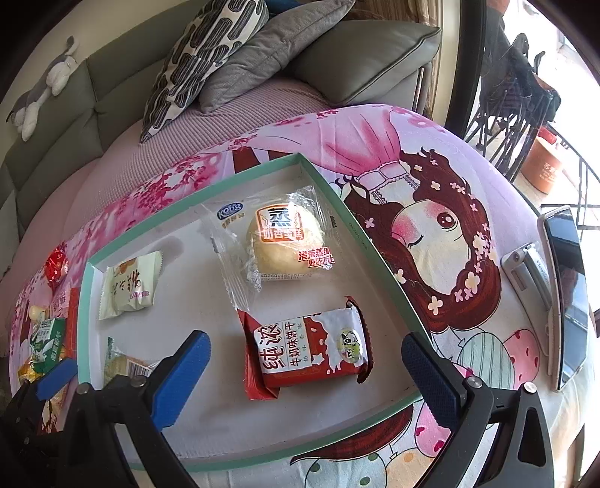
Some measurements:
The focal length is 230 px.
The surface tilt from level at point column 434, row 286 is 0 deg.
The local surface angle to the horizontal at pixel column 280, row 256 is 51 deg.
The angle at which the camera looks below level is 55 deg.
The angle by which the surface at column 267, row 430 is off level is 1 deg.
